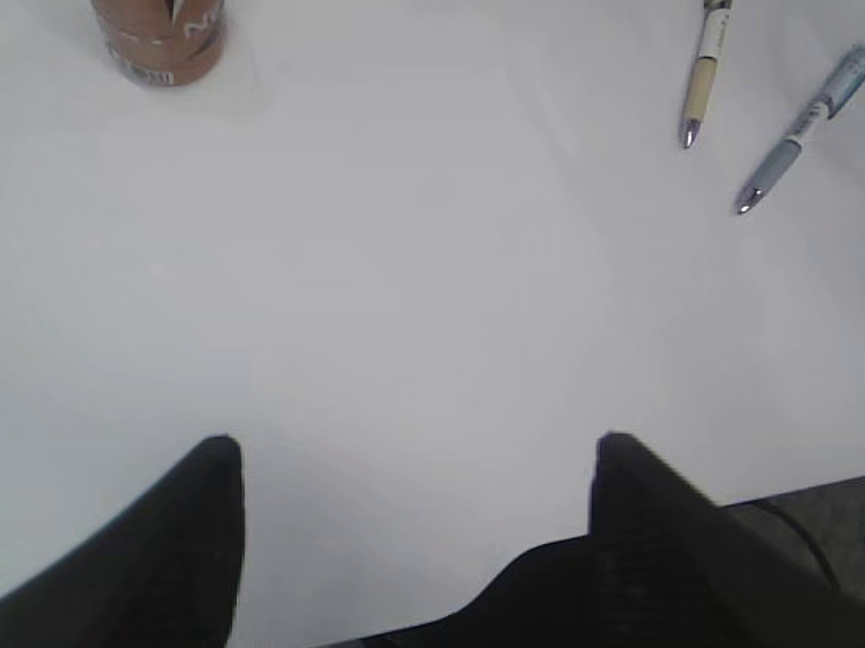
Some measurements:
What depth would a depth sensor at the camera report for the coffee at [152, 5]?
1. 12.1 inches
2. 6.6 inches

1.

teleop check: sideways distance from claw to the coffee at [152, 5]?
1. right by 4.0 inches
2. left by 4.0 inches

2.

